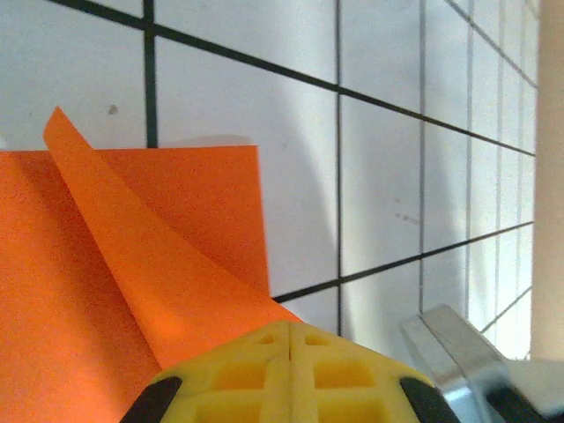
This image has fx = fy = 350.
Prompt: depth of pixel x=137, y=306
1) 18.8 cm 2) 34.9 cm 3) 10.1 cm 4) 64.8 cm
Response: 3

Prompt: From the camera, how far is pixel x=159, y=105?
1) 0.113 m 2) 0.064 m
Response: 1

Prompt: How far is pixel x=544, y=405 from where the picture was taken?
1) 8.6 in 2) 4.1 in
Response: 2

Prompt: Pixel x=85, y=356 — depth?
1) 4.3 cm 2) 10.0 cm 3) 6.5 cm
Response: 2

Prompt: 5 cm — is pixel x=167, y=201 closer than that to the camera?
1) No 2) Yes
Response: 1

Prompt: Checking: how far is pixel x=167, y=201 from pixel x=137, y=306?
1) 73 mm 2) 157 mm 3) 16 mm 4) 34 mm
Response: 4

